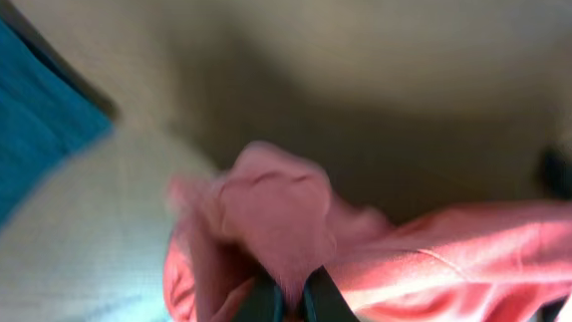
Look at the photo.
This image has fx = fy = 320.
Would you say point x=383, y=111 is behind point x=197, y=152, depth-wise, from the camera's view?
yes

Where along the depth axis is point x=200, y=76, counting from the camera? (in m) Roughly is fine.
Looks like 0.39 meters.

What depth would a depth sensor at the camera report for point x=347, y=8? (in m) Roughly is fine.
Estimated at 0.46 meters.

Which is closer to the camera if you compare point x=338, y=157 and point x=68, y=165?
Point x=68, y=165 is the nearer one.

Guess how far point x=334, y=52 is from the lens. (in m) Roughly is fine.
Somewhere near 0.45 meters.

